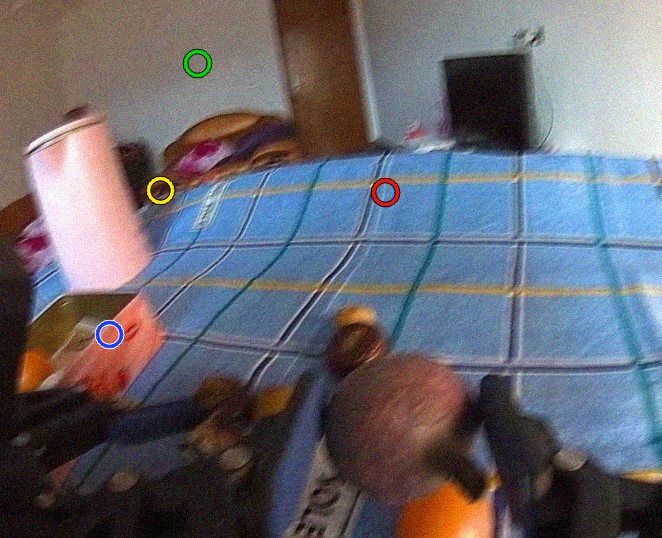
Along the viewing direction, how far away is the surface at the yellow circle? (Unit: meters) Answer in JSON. {"answer_m": 3.306}
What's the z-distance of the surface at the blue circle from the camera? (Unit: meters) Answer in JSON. {"answer_m": 0.256}
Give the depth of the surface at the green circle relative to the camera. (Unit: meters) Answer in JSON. {"answer_m": 3.692}
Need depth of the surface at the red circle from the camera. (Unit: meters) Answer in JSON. {"answer_m": 0.408}
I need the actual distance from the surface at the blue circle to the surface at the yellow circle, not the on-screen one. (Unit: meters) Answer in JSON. {"answer_m": 3.448}
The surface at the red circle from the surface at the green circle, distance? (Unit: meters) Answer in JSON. {"answer_m": 4.239}
